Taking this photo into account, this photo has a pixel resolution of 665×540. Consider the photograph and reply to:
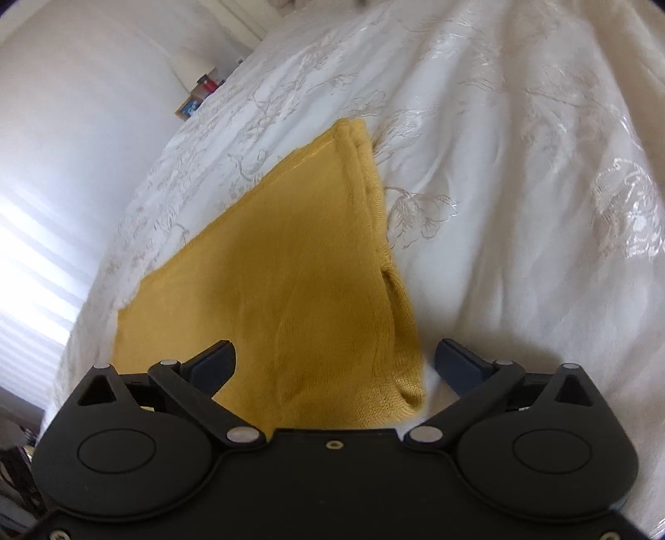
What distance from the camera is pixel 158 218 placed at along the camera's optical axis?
19.12 inches

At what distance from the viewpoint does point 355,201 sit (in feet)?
0.62

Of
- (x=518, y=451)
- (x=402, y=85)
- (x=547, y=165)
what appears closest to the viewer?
(x=518, y=451)

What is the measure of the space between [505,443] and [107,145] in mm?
1727

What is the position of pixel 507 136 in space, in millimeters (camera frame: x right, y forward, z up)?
(98, 147, 79)

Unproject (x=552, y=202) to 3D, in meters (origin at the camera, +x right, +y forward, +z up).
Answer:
(0.099, 0.114, 0.032)

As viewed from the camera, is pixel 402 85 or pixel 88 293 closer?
pixel 402 85

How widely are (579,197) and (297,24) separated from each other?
0.86 meters

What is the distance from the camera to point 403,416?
11.1cm

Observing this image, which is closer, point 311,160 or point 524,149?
point 524,149

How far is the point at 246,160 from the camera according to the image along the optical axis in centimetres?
35.2

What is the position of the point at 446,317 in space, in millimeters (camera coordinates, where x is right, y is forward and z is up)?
(48, 128, -19)

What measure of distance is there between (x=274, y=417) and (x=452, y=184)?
158 mm

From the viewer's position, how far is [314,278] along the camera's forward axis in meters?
0.18

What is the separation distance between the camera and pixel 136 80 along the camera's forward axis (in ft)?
3.84

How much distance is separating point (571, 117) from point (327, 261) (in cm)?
16.9

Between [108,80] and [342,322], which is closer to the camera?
[342,322]

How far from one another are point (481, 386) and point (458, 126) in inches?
6.68

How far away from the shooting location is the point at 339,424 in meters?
0.12

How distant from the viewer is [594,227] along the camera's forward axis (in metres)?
0.10

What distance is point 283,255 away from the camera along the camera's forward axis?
0.21m

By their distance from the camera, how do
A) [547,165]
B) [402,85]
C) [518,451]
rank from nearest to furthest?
[518,451] < [547,165] < [402,85]

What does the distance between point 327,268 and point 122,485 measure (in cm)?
15.1
